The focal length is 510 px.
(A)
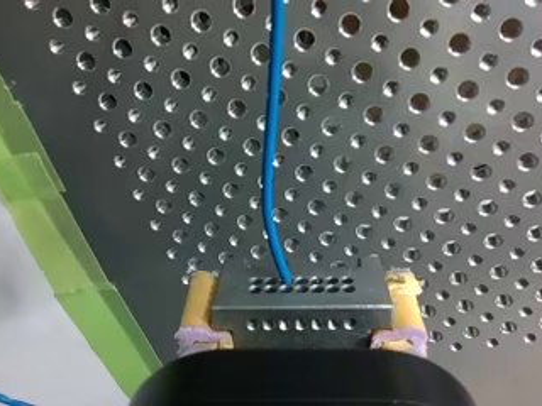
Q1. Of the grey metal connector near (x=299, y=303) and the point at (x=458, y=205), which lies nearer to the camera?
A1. grey metal connector near (x=299, y=303)

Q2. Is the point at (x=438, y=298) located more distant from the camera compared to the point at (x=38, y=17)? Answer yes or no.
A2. yes

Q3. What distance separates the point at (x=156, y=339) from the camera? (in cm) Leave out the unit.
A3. 33.1

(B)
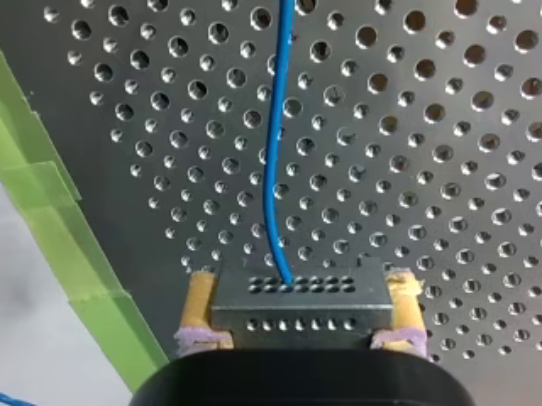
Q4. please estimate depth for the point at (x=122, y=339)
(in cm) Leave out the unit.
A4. 33.8

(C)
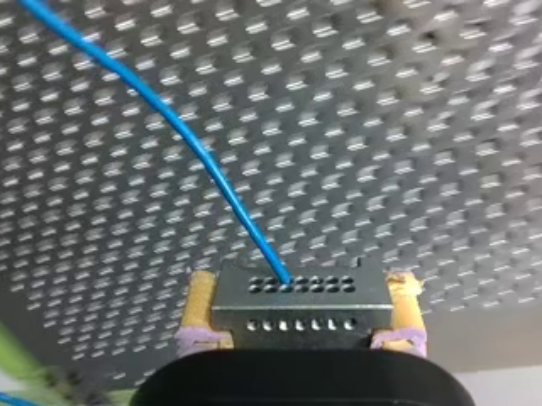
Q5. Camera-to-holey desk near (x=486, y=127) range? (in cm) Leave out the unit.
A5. 24.2

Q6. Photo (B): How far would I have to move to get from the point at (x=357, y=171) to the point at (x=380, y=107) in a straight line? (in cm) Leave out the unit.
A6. 3.5

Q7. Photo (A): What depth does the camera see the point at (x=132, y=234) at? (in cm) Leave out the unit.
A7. 28.9

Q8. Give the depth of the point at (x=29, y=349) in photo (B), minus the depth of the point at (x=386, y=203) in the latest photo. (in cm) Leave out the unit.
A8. 8.4

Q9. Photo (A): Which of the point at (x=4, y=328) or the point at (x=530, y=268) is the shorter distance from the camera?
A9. point at (x=530, y=268)

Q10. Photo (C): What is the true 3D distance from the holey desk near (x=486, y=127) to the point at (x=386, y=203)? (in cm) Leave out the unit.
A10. 6.5

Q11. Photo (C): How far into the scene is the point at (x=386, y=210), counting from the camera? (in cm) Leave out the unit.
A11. 28.1

